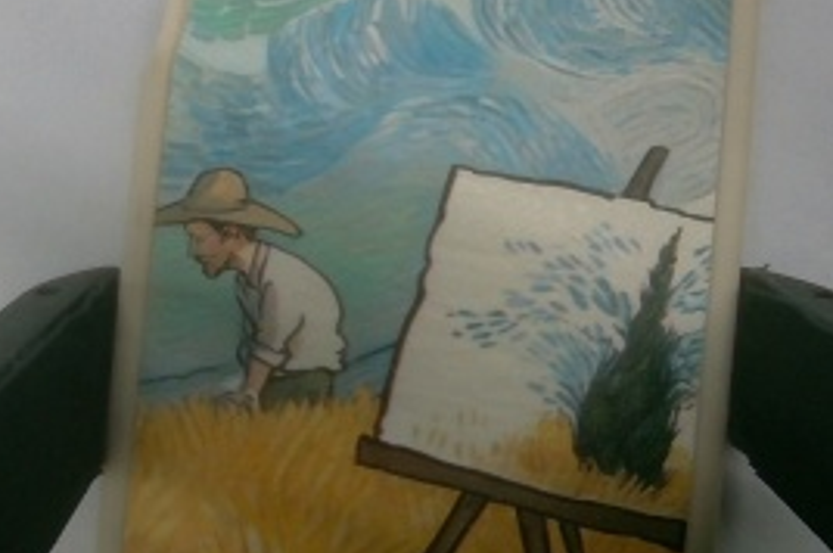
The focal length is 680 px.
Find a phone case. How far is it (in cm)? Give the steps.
Position in the image: (430, 271)
Endpoints: (136, 225), (737, 269)
Apparent size = sqrt((737 - 136)^2 + (269 - 225)^2) = 603 px
True size ≈ 6.9 cm
Distance = focal length * true size / apparent size = 680 * 6.9 / 603 = 7.8 cm
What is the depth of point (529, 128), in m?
0.08
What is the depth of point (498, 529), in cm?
8.2
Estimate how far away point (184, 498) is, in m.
0.07
